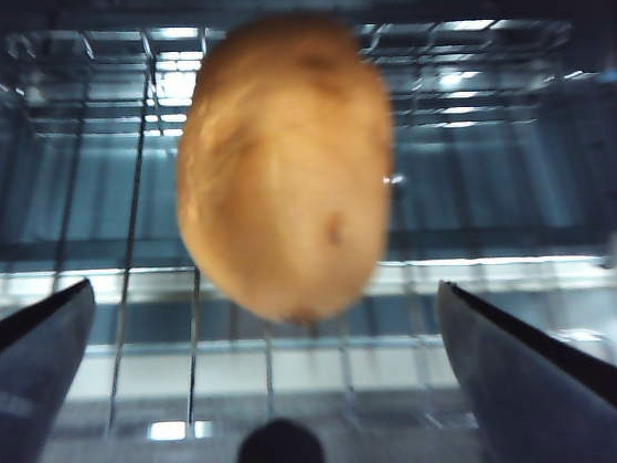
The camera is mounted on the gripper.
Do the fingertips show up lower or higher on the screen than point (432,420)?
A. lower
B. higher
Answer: B. higher
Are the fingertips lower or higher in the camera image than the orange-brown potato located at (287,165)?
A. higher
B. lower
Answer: B. lower
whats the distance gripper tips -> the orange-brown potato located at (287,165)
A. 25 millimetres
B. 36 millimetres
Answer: B. 36 millimetres
